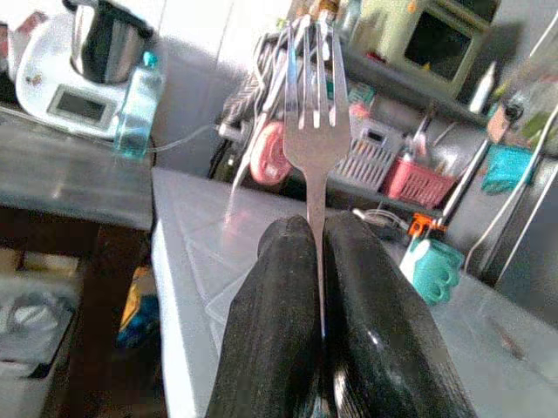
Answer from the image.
For point (50, 235) and point (492, 104), whose distance to the camera is larger? Reply in plain English.
point (492, 104)

Of point (162, 259) and point (214, 299), which has the smaller depth? Reply in plain English.
Pretty sure it's point (214, 299).

Let me know the depth of point (268, 86). Reply in plain English.
It's roughly 39.2 inches from the lens.

Relative to point (356, 221), how far back does point (187, 268) sit? Reply in plain English.
Approximately 12.8 inches.

dist point (187, 268) to point (214, 299)? Reply in plain English.
It comes to 2.5 inches.

Point (356, 221) from point (162, 259), distance? Reply in plain English.
Just about 15.5 inches.

